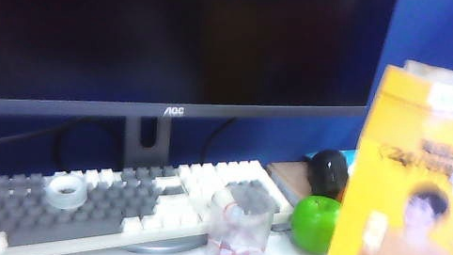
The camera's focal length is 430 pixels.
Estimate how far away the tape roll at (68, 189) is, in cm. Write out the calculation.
Physical size ≈ 4.7 cm
Edge pixels: (66, 174), (66, 211)
Apparent size = 211 - 174 = 37 px
Distance from the camera = focal length * physical size / apparent size = 430 * 4.7 / 37 = 54.6 cm
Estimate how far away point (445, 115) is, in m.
0.364
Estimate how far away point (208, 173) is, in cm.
64.8
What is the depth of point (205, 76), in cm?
51.2
